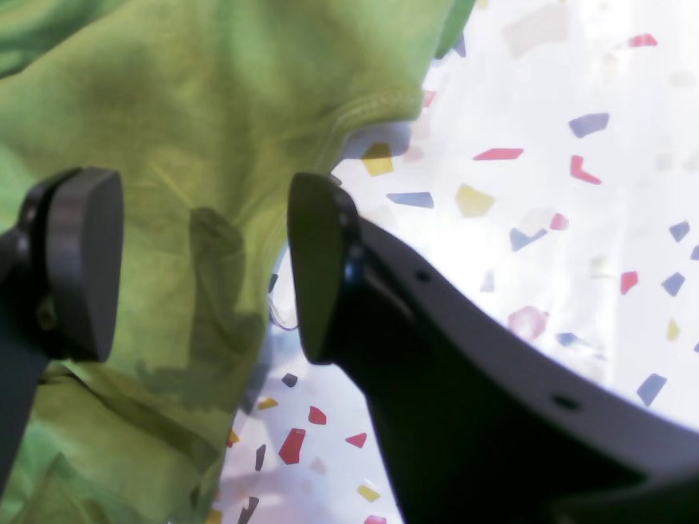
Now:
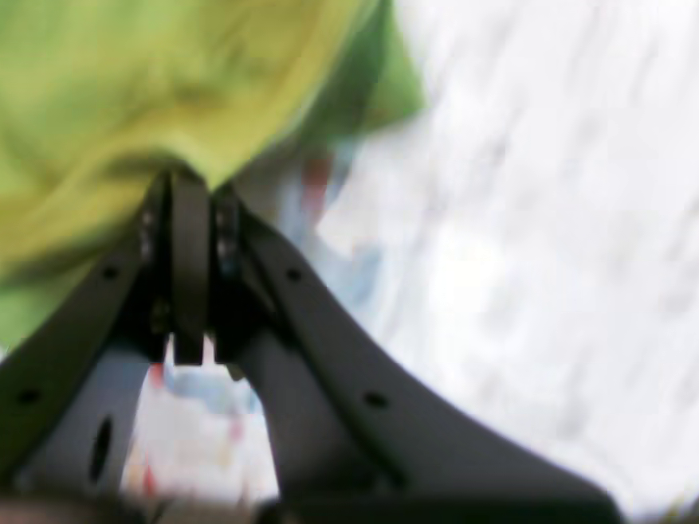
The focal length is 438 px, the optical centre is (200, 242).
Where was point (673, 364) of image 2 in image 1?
out of view
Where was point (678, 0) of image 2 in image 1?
out of view
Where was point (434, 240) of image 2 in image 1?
[659, 399]
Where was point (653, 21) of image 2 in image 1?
out of view
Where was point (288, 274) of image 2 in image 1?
on the gripper
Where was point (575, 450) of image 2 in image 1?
out of view
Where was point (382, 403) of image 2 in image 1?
on the gripper
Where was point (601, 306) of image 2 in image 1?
out of view
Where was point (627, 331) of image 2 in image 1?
out of view
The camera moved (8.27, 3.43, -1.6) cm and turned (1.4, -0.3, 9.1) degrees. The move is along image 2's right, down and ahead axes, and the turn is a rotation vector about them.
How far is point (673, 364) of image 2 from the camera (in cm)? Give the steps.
Match in image 1: out of view, so can't triangulate
Depth ≈ 15.3 cm
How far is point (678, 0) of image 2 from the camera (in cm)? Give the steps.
Match in image 1: out of view, so can't triangulate
Depth ≈ 13.0 cm
